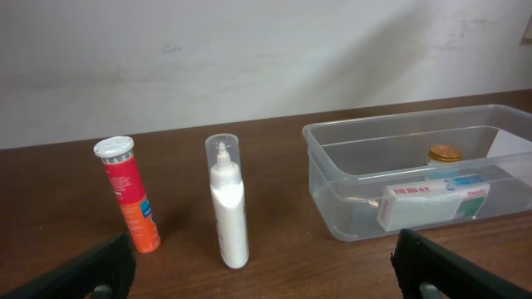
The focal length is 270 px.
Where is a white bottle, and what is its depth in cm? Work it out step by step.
Pixel: (226, 178)
Opposite edges: (213, 206), (243, 204)
Apparent size = √((243 - 213)² + (206 - 204)²) = 30 px
True size ≈ 2.8 cm
Depth = focal length · true size / apparent size = 270 · 2.8 / 30 = 25.2 cm
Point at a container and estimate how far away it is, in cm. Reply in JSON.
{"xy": [368, 150], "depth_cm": 39.6}
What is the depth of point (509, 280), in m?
0.267
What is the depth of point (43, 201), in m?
0.407
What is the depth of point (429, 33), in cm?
63.8
